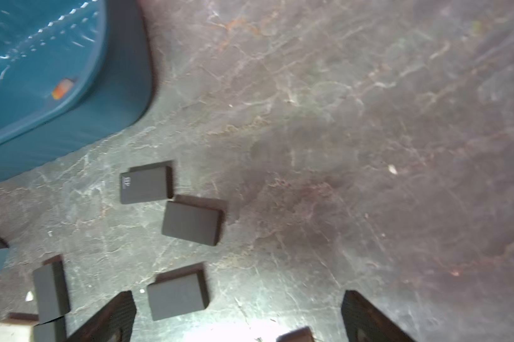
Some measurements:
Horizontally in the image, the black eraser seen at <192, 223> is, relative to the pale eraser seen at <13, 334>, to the right.
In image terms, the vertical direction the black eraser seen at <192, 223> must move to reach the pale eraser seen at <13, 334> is down.
